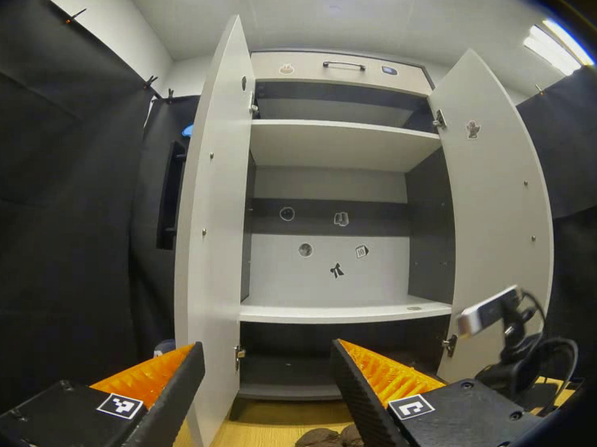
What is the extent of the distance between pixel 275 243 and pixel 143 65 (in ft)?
6.137

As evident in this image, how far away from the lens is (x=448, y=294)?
53.4 centimetres

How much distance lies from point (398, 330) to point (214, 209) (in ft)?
2.261

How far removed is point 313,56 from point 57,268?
110.2 centimetres

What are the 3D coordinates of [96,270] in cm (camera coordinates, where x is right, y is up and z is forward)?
(-72.0, -18.4, 69.8)

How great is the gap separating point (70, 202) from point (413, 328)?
119.6cm

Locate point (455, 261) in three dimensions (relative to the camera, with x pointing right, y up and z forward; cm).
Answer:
(37.4, -9.6, 52.1)

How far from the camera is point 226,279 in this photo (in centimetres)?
37.2

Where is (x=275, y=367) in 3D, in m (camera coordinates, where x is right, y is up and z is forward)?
(-0.049, -0.390, 0.522)

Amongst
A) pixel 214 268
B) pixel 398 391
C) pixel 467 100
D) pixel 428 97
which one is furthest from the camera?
pixel 428 97

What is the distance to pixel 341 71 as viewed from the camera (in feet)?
2.049

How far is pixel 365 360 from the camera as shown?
0.375ft

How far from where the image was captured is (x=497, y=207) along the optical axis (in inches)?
15.24

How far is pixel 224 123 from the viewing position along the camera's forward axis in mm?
338

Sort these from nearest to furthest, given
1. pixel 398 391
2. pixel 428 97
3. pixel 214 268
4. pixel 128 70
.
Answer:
pixel 398 391 → pixel 214 268 → pixel 428 97 → pixel 128 70

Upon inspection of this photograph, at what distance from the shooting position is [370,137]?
603mm

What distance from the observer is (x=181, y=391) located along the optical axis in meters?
0.087

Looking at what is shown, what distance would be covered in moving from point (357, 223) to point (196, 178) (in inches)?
24.37

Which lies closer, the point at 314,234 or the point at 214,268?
the point at 214,268

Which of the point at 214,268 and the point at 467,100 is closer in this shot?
the point at 214,268

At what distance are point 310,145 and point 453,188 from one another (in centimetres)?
39.1

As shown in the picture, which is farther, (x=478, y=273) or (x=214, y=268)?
(x=478, y=273)

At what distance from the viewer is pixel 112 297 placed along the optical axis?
75.5cm
